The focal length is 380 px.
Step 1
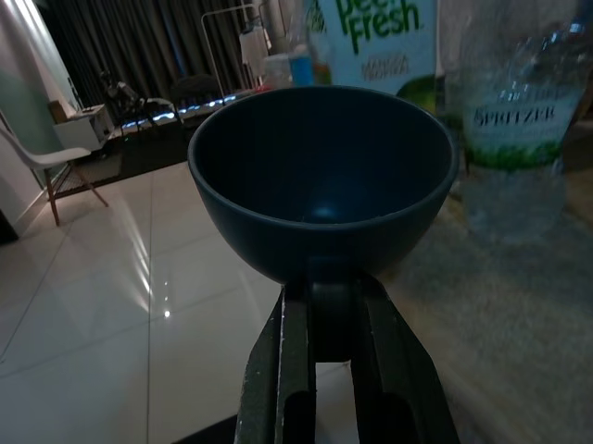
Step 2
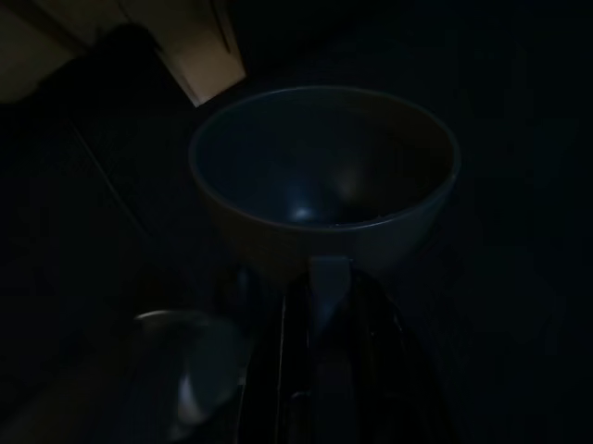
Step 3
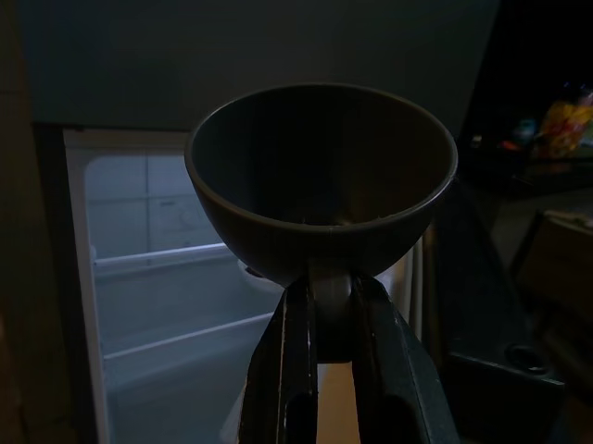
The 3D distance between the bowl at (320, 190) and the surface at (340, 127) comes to 32 mm.
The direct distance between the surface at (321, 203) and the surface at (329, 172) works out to 16 mm.
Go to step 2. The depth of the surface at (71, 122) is 699 mm.
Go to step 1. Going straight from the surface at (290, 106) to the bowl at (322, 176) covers 35 mm.
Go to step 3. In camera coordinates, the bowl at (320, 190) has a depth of 180 mm.
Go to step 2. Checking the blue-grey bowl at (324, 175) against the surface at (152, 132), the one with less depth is the blue-grey bowl at (324, 175).
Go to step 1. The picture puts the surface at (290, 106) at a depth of 154 mm.
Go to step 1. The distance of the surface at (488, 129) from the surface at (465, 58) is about 47 mm.
